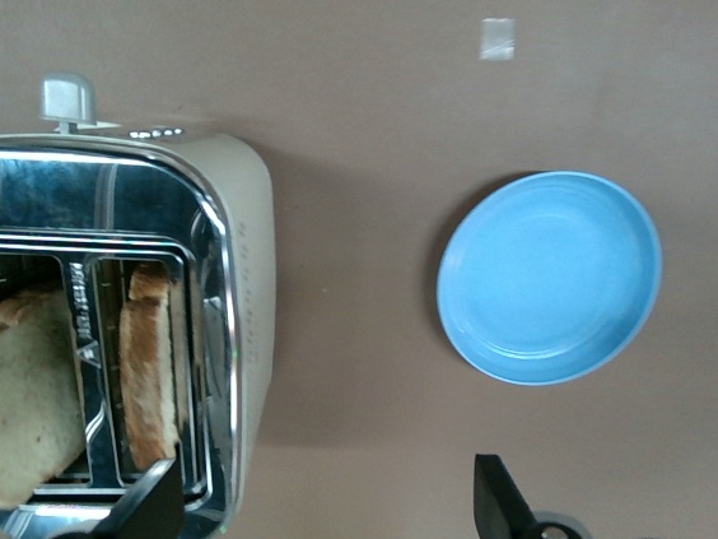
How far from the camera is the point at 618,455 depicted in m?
0.518

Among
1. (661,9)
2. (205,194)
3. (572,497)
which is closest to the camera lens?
(205,194)

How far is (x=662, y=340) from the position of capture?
0.479 metres

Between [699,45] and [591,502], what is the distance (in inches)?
18.19

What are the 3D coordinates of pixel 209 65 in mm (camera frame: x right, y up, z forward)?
(-115, 157, 384)

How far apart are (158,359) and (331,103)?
9.66 inches

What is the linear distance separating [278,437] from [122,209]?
12.75 inches

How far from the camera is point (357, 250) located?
434 mm

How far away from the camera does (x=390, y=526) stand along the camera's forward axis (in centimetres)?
53.1

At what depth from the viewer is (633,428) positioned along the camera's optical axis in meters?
0.509

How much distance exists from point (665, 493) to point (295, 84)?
1.889 feet

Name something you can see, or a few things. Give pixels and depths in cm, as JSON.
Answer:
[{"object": "blue plate", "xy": [549, 277], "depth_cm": 44.4}, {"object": "toaster", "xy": [238, 340], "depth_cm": 26.6}]

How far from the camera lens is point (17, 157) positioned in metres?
0.225

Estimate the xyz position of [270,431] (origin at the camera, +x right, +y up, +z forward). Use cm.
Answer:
(-8.8, -16.1, 48.6)

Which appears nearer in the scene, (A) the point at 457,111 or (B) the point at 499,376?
(A) the point at 457,111

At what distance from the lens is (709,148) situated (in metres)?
0.424

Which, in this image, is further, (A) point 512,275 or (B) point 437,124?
(A) point 512,275

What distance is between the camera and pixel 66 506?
0.283 metres
